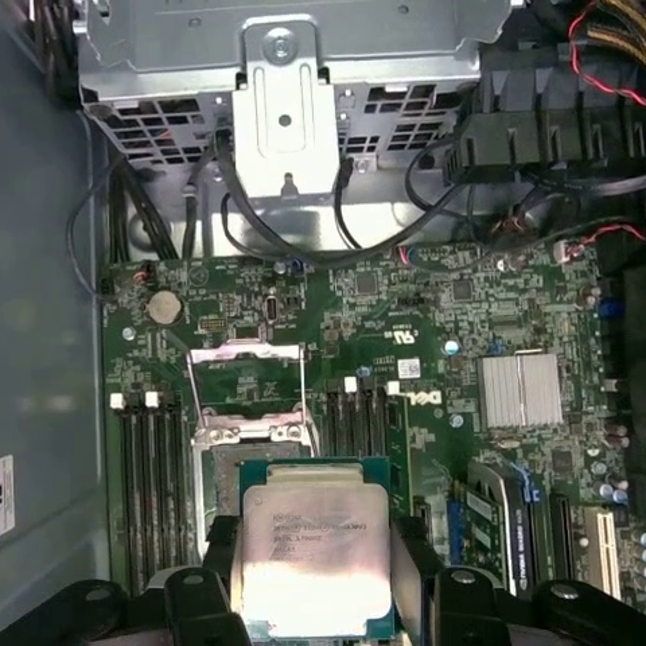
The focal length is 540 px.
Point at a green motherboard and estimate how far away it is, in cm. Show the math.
Position in the image: (377, 373)
Edge pixels: (106, 429), (607, 429)
Size in the image = 607 − 106 = 501 px
True size ≈ 30.0 cm
Distance from the camera = focal length × true size ÷ size in the image = 540 × 30.0 ÷ 501 = 32.3 cm
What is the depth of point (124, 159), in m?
0.329
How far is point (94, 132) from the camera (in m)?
0.332
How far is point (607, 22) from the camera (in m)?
0.242
